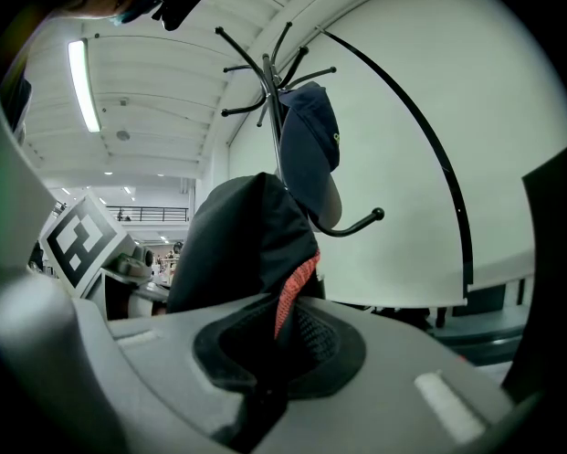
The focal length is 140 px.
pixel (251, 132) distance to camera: 120.3 centimetres
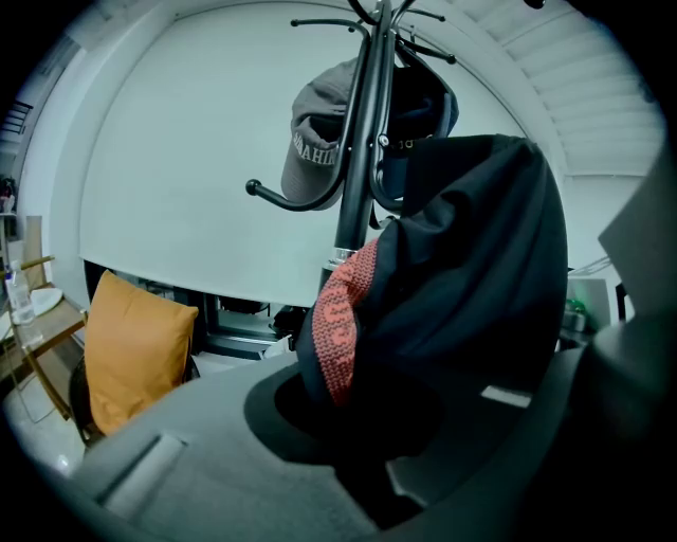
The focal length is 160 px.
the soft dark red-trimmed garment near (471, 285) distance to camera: 8.7 centimetres
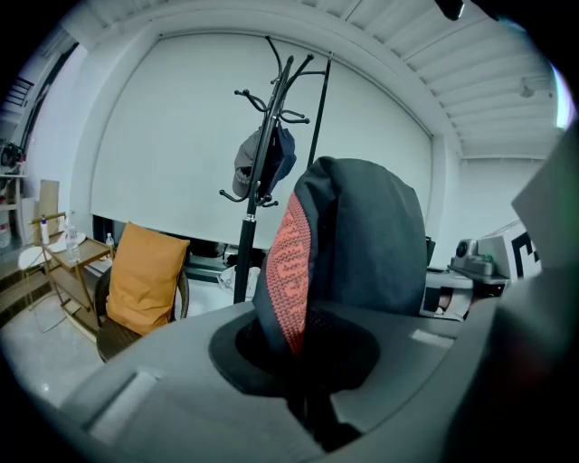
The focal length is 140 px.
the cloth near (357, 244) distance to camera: 9.6 centimetres
